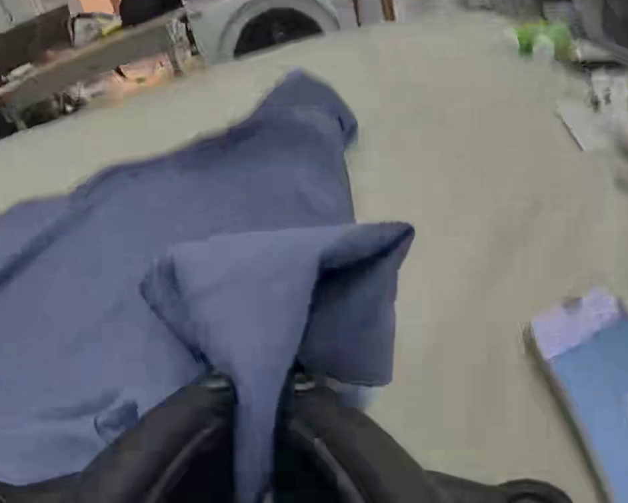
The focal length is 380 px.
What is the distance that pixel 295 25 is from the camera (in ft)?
3.879

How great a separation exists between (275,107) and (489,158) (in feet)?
0.808

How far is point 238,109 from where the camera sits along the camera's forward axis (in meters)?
0.593

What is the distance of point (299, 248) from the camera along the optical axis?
137 mm

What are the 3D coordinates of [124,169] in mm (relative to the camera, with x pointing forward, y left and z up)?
(445, 248, 103)

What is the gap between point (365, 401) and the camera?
0.680ft

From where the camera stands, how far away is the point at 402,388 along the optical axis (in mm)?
209

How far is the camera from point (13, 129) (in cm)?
122.3

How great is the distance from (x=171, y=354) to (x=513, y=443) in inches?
8.51

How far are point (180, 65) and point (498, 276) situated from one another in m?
1.386

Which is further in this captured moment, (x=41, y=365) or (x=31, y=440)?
(x=41, y=365)

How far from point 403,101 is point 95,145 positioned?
0.560 metres

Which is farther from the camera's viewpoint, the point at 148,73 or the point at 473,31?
the point at 148,73

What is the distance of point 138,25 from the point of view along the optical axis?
949 millimetres

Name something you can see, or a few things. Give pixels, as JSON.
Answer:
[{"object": "phone", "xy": [625, 417]}, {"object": "shirt", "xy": [163, 255]}]

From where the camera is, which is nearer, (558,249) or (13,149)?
(558,249)

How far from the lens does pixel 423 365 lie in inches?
8.54

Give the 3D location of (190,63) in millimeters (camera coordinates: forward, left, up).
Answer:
(1250, 455, 704)
